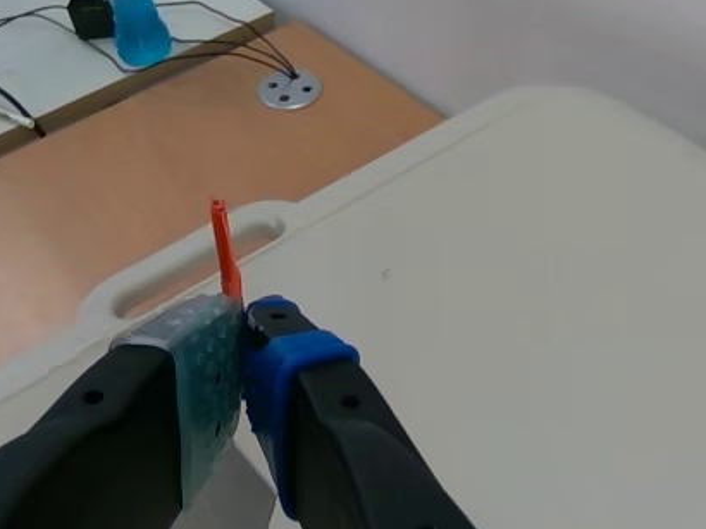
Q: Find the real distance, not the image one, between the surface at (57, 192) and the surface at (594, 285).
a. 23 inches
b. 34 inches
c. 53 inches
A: a
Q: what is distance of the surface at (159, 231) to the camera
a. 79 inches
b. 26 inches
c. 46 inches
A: b
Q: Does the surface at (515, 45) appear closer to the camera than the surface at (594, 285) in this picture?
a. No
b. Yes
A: a
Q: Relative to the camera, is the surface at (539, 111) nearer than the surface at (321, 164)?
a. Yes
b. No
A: a
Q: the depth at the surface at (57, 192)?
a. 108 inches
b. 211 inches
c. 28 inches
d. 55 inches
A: c
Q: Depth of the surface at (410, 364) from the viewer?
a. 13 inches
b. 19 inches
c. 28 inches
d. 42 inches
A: a
